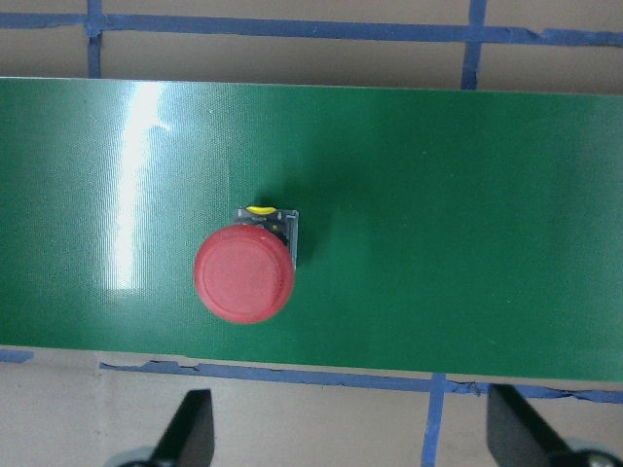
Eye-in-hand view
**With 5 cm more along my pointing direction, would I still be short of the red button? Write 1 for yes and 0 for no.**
0

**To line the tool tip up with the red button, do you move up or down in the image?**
up

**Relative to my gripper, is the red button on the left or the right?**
left

